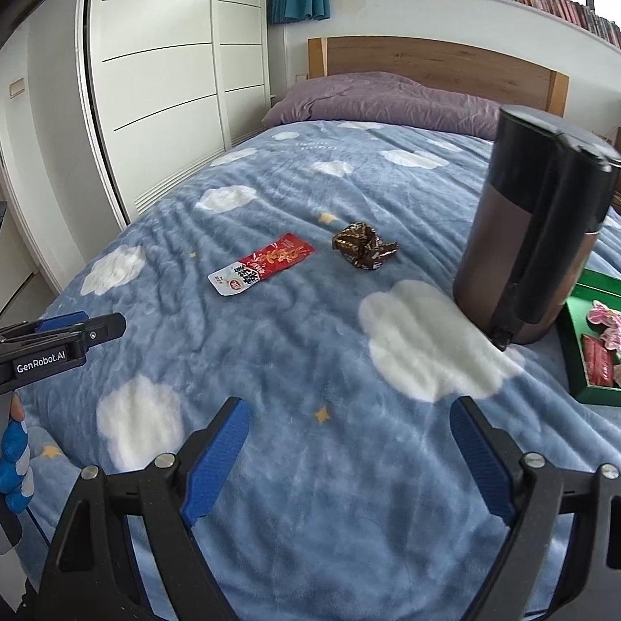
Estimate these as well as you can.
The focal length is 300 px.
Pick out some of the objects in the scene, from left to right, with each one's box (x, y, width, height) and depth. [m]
- red snack packet: [208, 233, 106, 63], 0.395 m
- purple blanket: [263, 72, 237, 68], 0.977 m
- crumpled brown wrapper: [332, 222, 66, 48], 0.343 m

